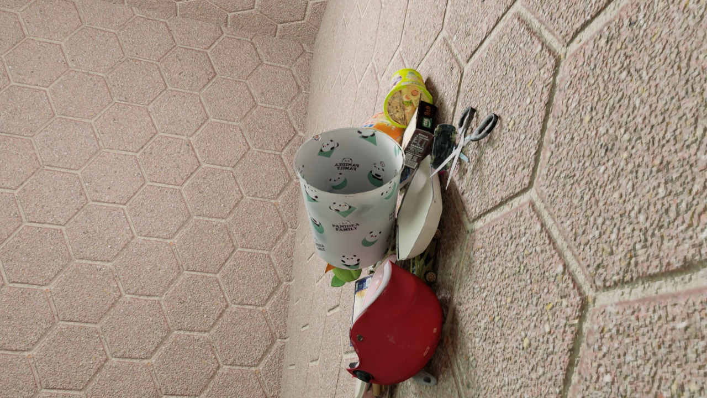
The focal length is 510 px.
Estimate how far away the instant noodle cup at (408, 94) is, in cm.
118.2
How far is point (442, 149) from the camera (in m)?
0.95
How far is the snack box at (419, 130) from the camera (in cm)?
110.0
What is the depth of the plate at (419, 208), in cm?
101.4
